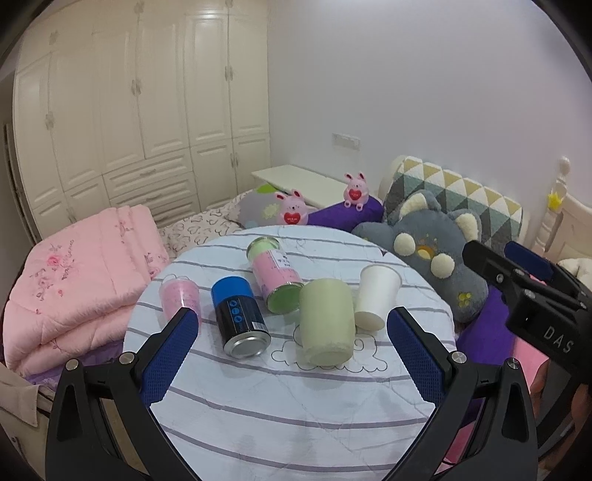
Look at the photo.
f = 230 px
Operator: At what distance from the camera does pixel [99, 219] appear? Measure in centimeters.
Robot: Pixel [99, 219] sits about 99.1 cm away.
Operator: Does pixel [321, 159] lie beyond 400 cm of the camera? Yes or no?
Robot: No
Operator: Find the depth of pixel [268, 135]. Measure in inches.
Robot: Estimated at 81.3 in.
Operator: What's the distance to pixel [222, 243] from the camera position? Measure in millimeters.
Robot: Somewhere near 512 mm.
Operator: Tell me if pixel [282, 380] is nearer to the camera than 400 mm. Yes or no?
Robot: Yes
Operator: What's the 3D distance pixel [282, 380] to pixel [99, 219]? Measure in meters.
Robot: My estimate is 1.378 m.
